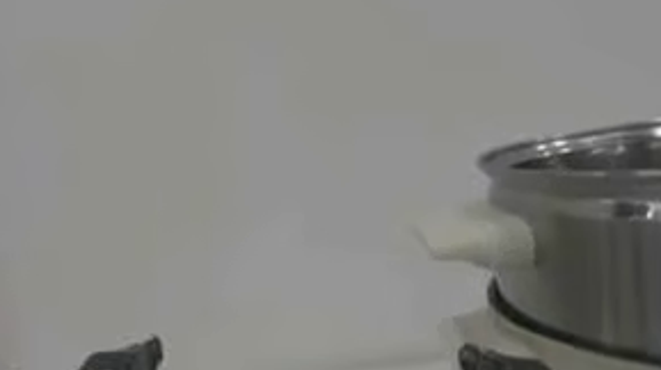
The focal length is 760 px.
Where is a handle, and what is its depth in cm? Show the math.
Position in the image: (472, 234)
Edges: (417, 236), (534, 236)
Size in pixels = 534 - 417 = 117 px
Actual size: about 5.4 cm
Depth = focal length * actual size / size in pixels = 760 * 5.4 / 117 = 35.1 cm
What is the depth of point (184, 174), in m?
0.718
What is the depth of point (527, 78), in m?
0.696
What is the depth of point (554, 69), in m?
0.694
